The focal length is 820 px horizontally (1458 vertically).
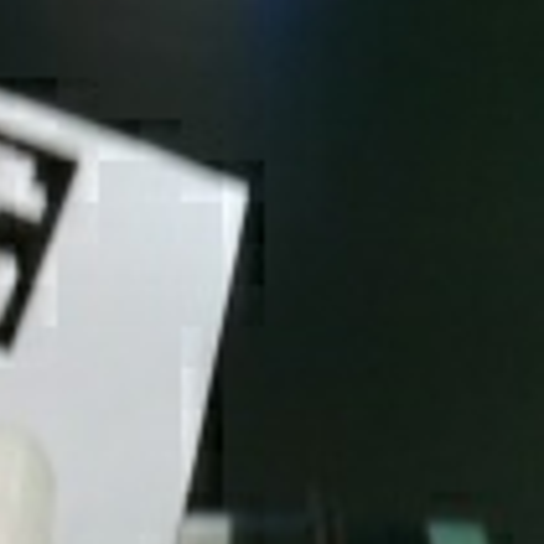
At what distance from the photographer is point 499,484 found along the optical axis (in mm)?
194

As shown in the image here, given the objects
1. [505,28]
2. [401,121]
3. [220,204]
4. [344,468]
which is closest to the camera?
[344,468]

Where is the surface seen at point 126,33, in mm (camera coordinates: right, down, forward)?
(-45, -42, 252)

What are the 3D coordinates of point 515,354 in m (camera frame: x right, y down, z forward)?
(0.063, 0.012, 0.213)

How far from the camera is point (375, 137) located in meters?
0.245

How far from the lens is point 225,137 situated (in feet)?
0.774

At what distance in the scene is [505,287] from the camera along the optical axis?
0.223 metres

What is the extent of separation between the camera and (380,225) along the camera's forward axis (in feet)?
0.746

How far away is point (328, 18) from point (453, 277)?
2.90 inches

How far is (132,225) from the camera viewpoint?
215mm

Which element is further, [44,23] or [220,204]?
[44,23]

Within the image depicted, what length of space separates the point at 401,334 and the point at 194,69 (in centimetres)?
8.1

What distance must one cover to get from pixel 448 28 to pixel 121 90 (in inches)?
4.41

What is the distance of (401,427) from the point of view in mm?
197

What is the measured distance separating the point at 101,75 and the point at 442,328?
0.353ft

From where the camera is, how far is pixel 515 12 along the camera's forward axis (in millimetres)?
286

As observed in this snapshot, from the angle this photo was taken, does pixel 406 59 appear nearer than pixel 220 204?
No

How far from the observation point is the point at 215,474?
0.605 feet

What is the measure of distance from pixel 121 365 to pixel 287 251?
49 millimetres

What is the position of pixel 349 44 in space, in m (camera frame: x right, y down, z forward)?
(0.025, -0.042, 0.264)

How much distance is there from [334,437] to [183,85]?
3.32 inches

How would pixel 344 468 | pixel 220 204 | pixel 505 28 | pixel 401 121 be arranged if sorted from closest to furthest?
pixel 344 468, pixel 220 204, pixel 401 121, pixel 505 28

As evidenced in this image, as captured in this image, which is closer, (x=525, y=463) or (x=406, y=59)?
(x=525, y=463)
